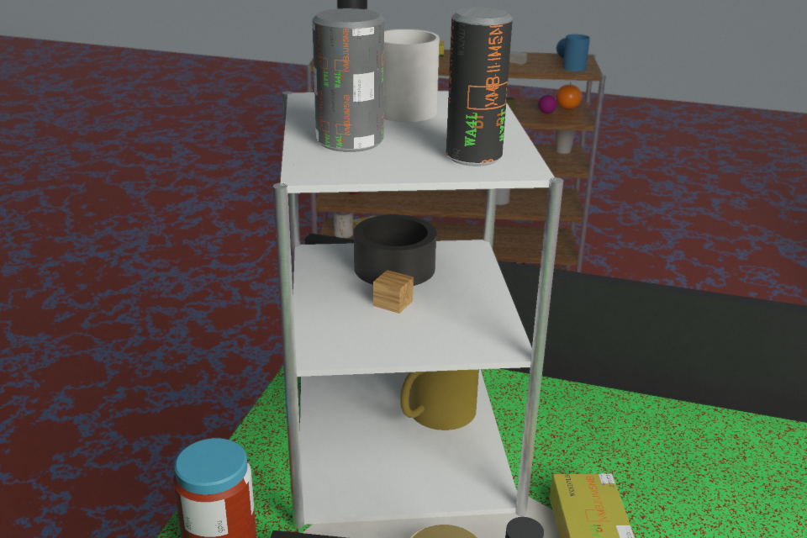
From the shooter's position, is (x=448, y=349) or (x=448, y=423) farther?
(x=448, y=423)

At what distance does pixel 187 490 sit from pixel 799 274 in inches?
109.65

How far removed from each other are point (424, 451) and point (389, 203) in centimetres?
181.7

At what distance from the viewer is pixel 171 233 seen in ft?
10.880

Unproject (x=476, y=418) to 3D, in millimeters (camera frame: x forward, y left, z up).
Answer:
(1100, -92, -188)

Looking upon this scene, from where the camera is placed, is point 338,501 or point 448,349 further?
point 338,501

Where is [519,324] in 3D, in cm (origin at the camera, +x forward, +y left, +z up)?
(93.0, -12.3, -6.0)

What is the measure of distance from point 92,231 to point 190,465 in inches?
104.95

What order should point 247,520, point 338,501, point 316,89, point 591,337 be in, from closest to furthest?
point 316,89
point 247,520
point 338,501
point 591,337

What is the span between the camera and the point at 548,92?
502.4 centimetres

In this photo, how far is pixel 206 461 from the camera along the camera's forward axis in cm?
86.4

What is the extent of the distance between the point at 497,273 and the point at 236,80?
4389 millimetres

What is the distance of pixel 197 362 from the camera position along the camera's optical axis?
255.9cm

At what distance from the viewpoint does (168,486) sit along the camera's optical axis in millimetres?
2098

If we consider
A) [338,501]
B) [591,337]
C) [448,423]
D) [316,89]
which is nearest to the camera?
[316,89]

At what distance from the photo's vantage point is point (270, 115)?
14.991ft

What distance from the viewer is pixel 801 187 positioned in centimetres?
382.3

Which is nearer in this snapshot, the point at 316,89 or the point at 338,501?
the point at 316,89

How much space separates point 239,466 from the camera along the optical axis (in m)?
0.857

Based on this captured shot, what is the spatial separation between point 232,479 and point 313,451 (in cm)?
20.1

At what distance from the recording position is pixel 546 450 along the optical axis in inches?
41.64

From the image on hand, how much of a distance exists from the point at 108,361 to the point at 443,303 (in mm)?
1846

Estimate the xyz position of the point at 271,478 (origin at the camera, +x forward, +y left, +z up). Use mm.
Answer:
(1007, 152, -242)
